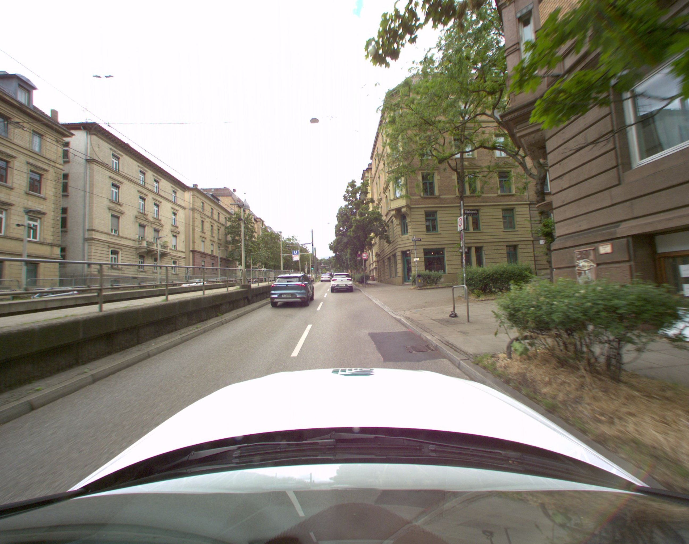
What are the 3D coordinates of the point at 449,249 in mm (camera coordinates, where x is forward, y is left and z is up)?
(22855, -8907, 1823)

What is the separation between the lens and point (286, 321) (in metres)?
8.52

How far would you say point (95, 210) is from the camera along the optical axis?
24.7m

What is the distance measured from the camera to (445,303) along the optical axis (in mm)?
10449

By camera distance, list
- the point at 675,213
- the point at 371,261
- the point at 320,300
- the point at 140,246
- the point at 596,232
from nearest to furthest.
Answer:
the point at 675,213 → the point at 596,232 → the point at 320,300 → the point at 140,246 → the point at 371,261

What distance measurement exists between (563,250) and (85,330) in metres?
9.86

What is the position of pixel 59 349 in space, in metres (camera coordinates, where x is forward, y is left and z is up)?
(3.77, 4.24, -1.14)

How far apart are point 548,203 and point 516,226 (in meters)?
19.0

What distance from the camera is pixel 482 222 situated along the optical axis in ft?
76.4

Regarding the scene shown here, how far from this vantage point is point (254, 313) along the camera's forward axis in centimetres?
1018

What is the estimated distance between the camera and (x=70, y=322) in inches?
153

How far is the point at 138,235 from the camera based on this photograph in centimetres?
3022

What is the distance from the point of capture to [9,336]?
3160mm

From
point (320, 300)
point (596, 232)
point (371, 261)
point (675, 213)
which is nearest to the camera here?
point (675, 213)

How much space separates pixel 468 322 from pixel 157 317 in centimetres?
732

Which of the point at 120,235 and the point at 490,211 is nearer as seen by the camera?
the point at 490,211

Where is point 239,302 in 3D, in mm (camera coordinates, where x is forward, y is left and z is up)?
(10770, 4591, -1313)

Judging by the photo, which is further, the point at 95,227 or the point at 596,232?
the point at 95,227

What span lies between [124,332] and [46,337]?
1417 mm

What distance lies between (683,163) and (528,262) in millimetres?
6898

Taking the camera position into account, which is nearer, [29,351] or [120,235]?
[29,351]

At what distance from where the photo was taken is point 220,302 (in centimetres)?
891

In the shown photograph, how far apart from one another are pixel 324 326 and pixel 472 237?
20075 millimetres
